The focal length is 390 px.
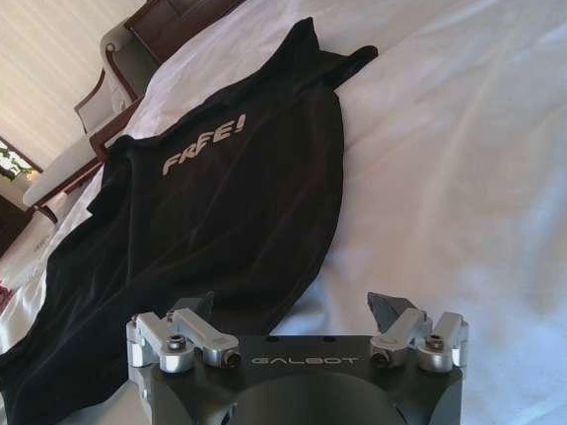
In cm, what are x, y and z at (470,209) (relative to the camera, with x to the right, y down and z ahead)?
(11.8, -0.2, 24.7)

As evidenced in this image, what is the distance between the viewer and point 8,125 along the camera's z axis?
3.924 metres

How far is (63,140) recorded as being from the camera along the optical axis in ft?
13.295

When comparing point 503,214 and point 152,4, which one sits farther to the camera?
point 152,4

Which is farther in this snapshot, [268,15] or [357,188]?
[268,15]

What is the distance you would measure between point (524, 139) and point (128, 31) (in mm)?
3338

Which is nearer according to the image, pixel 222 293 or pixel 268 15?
pixel 222 293

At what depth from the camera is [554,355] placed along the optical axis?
174 millimetres

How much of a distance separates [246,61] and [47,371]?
0.694 m

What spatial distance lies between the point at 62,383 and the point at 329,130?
349 mm

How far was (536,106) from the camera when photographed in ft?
0.876

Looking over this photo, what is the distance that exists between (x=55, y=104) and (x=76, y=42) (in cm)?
70.0

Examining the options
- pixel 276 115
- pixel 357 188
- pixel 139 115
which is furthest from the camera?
pixel 139 115

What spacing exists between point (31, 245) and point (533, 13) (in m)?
4.448

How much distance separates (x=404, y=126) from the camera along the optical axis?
0.348 metres

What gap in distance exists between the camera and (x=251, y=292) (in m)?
0.304

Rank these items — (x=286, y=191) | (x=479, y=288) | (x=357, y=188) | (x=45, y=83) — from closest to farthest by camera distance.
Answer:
(x=479, y=288), (x=357, y=188), (x=286, y=191), (x=45, y=83)

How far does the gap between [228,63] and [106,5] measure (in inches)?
120.58

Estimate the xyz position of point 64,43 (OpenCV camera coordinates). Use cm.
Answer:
(-200.1, -154.4, 345.3)

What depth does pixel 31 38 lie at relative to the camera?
3.411m

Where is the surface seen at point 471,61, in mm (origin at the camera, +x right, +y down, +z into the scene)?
(166, -133, 343)

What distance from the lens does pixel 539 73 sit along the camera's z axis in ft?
0.932

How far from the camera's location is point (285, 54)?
632 mm
